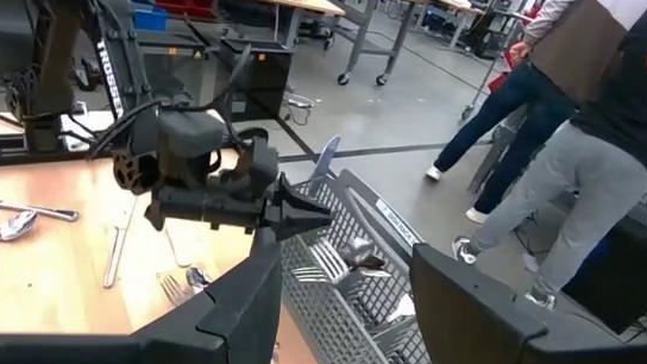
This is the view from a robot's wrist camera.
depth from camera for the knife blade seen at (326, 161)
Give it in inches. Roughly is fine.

The knife blade seen at (326, 161) sits about 23 in away.

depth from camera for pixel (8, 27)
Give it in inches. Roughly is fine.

Pixel (8, 27) sits about 87 in away.

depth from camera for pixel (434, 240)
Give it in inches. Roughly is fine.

Pixel (434, 240) sits about 89 in away.

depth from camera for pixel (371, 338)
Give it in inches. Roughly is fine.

Pixel (371, 338) sits about 16 in away.

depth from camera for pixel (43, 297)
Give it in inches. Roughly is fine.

Pixel (43, 297) sits about 19 in away.

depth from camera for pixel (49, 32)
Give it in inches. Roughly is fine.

Pixel (49, 32) sits about 19 in away.

